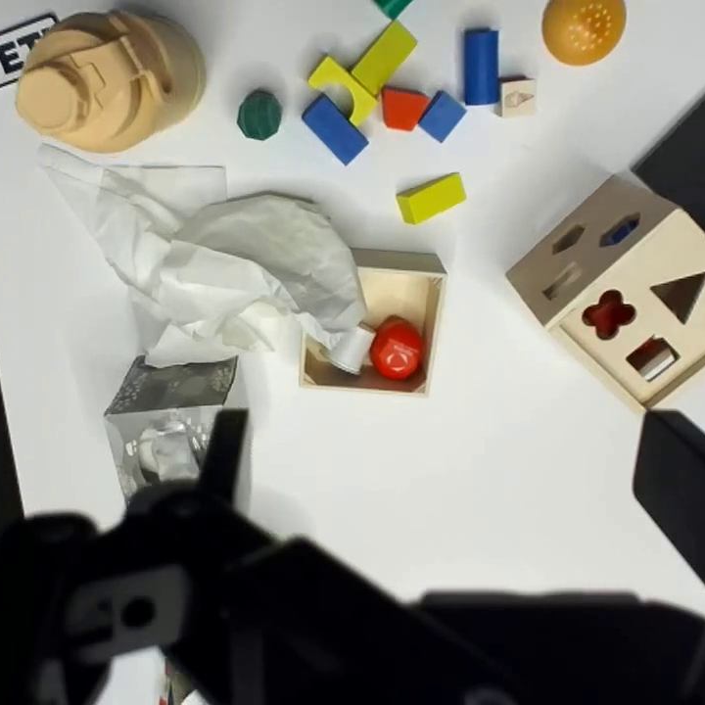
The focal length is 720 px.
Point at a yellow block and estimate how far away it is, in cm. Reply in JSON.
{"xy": [433, 200], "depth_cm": 68.7}
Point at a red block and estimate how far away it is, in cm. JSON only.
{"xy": [403, 109], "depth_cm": 63.5}
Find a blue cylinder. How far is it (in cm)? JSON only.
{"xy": [481, 67], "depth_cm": 62.5}
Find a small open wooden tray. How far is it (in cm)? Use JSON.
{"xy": [367, 380], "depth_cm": 72.6}
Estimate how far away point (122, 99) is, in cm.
44.5
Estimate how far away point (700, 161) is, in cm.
67.1
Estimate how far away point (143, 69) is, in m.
0.444
